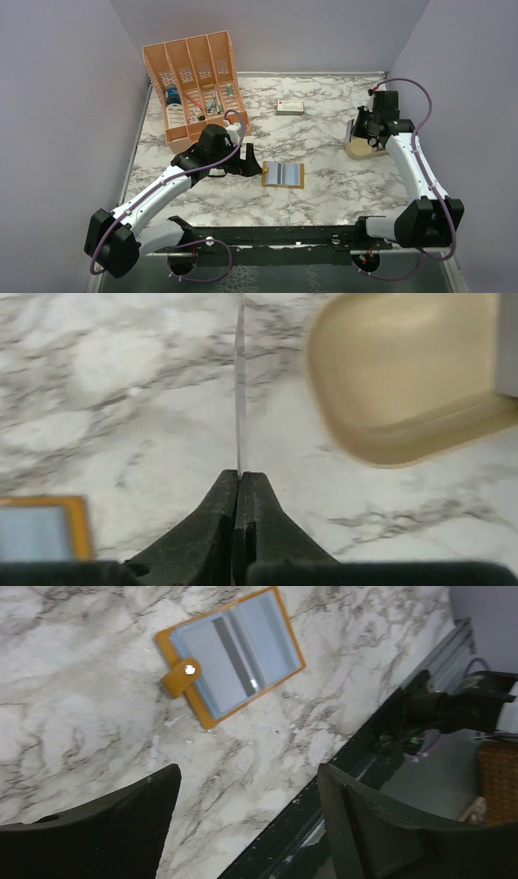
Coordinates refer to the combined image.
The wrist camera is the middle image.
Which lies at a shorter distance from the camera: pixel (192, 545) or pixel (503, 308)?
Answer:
pixel (192, 545)
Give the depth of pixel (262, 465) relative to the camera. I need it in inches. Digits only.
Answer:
12.3
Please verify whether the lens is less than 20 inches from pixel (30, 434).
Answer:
Yes
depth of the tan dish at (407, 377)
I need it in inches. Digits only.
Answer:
11.1
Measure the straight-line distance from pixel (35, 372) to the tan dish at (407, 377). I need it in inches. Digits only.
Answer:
9.9
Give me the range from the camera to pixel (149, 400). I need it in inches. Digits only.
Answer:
12.4
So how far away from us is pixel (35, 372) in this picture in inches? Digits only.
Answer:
12.8
